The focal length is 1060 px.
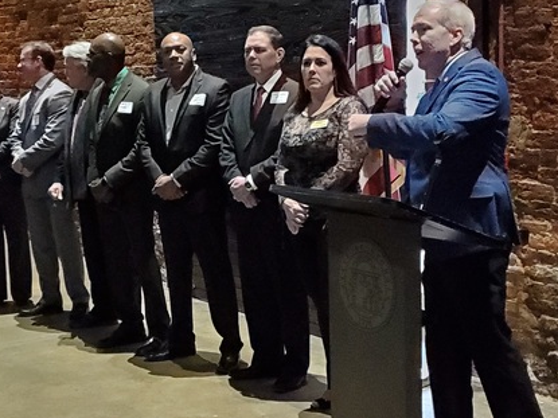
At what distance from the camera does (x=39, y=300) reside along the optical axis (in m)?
6.54

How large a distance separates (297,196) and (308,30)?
9.70 ft

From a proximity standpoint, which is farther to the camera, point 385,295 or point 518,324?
point 518,324

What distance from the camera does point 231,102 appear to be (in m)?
4.64

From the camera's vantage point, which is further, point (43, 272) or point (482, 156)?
point (43, 272)

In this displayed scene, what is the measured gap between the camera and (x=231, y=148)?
15.0 ft

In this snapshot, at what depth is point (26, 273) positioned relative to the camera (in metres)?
6.37

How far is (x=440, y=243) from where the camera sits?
326 cm

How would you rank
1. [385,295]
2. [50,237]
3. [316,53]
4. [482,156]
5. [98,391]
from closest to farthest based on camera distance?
1. [385,295]
2. [482,156]
3. [316,53]
4. [98,391]
5. [50,237]

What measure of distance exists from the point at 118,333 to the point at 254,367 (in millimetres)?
986

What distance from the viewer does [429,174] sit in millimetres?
3345

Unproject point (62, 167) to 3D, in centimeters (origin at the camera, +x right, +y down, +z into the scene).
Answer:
(-119, -23, 578)

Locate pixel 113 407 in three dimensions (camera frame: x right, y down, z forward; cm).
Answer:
(-70, 85, 446)

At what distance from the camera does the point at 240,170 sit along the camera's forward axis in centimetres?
450

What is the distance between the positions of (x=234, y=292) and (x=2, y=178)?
1.94 metres

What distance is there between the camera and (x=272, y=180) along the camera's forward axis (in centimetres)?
428

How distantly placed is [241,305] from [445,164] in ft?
10.5

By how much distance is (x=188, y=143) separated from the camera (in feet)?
15.8

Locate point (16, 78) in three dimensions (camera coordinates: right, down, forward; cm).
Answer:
(-222, -110, 885)

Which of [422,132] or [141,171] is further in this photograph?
[141,171]

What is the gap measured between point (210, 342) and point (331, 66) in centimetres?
208

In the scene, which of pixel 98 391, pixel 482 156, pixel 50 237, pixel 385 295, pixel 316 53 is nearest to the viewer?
pixel 385 295

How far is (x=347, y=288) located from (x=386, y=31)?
1638 mm
